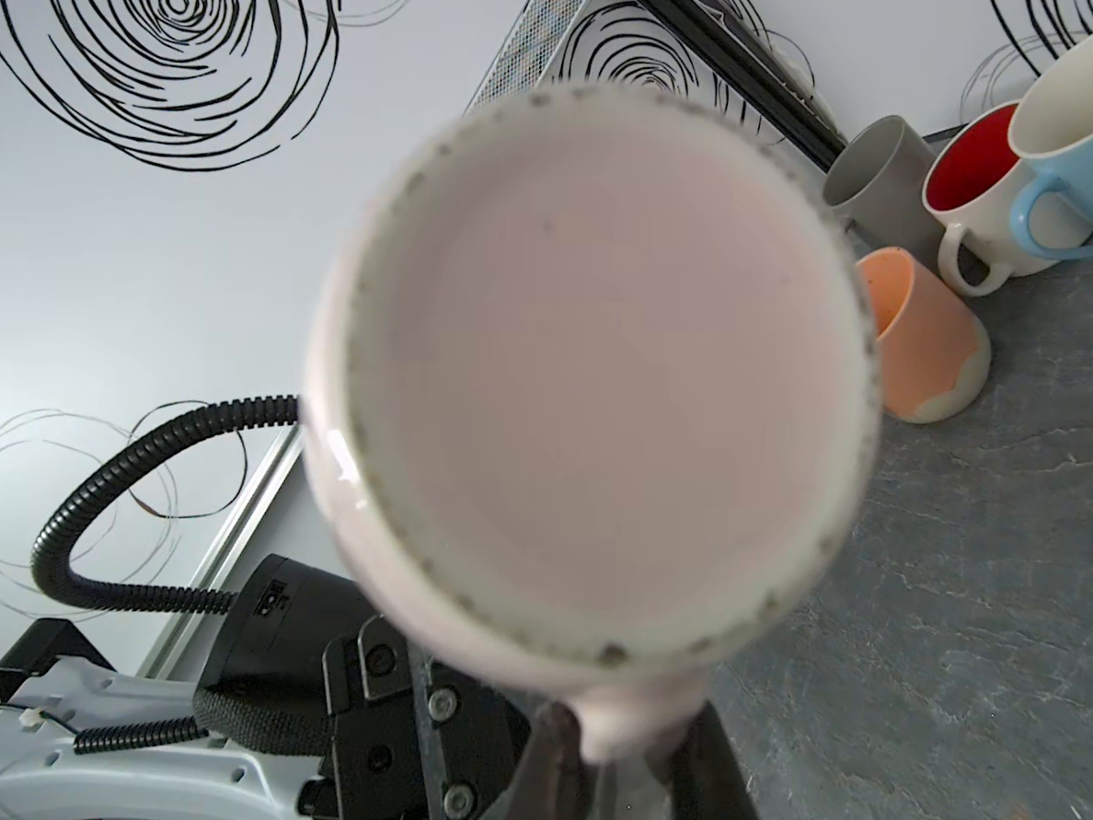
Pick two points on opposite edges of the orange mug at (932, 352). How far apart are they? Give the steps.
Physical size ≈ 10.6 cm
Endpoints: (915, 259), (945, 417)
Size in the image = √((945 - 915)² + (417 - 259)²) = 161 px
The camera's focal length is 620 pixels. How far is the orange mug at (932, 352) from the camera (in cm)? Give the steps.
Depth = focal length · physical size / size in the image = 620 · 10.6 / 161 = 40.8 cm
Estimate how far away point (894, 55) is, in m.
0.629
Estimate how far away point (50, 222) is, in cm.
59.4
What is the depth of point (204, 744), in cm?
29.4
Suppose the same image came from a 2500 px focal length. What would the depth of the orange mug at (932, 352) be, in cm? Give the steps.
Depth = focal length · physical size / size in the image = 2500 · 10.6 / 161 = 164.6 cm
